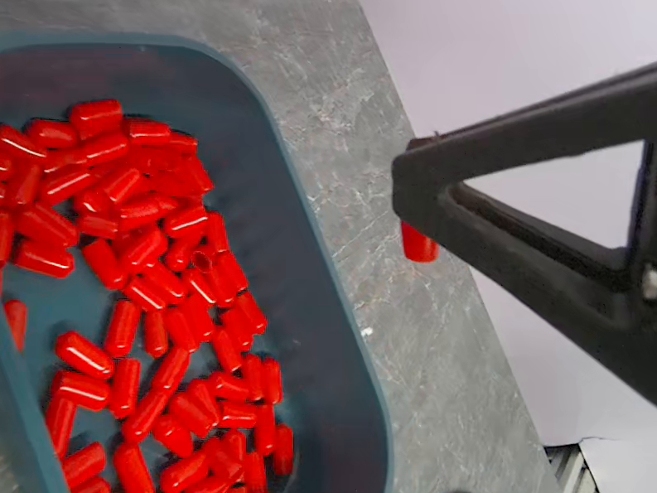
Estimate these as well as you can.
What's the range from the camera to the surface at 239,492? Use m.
Approximately 0.29 metres.

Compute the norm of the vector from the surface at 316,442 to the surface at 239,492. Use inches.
They're about 2 inches apart.

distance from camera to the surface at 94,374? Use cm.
It's 25 centimetres away.

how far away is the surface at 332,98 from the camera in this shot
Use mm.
Approximately 466 millimetres.

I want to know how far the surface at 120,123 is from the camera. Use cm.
It's 29 centimetres away.

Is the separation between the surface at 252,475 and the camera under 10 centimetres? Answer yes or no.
no

